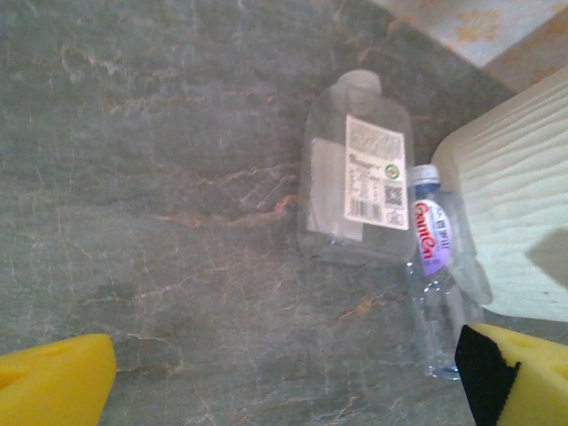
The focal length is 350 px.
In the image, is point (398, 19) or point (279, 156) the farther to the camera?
point (398, 19)

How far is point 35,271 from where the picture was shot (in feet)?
0.679

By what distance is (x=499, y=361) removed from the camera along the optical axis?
0.075 m

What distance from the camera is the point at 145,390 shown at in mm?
218

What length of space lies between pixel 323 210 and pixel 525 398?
0.179 metres

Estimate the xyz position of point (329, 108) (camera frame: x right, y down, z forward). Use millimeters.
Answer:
(38, -80, 265)

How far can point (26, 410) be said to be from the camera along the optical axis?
0.066m

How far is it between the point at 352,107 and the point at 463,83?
0.831 ft

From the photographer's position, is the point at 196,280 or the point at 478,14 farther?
the point at 478,14

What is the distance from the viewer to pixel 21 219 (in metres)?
0.210

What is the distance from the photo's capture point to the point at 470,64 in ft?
1.500

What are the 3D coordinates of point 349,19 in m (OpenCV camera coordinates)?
(0.075, -0.211, 0.374)

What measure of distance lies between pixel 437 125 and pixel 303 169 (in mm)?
205

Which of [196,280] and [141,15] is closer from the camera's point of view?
[196,280]

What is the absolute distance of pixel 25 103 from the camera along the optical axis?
0.735 feet

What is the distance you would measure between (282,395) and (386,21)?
403 millimetres

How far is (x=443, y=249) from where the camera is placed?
286 millimetres

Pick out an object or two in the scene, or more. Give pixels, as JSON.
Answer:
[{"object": "flat clear bottle", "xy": [355, 173]}, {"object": "slim clear bottle", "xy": [439, 276]}]
